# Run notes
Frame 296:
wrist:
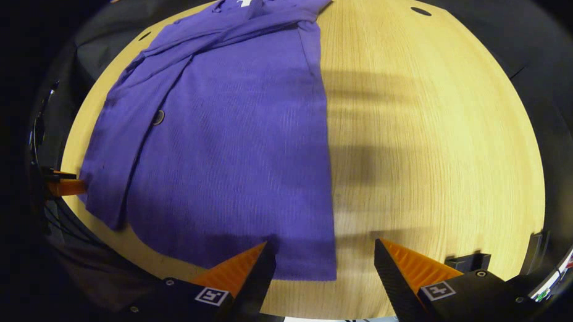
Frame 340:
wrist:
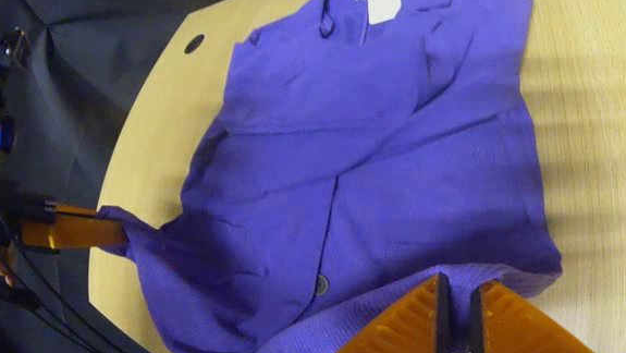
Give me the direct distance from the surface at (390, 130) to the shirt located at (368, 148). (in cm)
2.8 cm
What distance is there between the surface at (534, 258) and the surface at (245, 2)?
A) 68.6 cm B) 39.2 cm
A
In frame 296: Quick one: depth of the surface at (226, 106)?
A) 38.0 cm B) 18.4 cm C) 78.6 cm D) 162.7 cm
B
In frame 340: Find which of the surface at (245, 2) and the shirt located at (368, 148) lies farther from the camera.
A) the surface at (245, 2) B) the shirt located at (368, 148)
A
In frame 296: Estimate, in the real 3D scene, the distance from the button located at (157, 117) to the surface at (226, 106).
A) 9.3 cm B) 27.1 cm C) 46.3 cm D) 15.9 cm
A
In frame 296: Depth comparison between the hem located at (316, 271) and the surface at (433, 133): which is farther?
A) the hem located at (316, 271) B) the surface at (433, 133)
B
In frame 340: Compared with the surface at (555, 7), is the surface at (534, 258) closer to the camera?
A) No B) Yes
B
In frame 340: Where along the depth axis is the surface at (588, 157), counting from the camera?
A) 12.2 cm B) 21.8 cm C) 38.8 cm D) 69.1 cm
B
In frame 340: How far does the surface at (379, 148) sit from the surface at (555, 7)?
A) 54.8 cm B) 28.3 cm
B
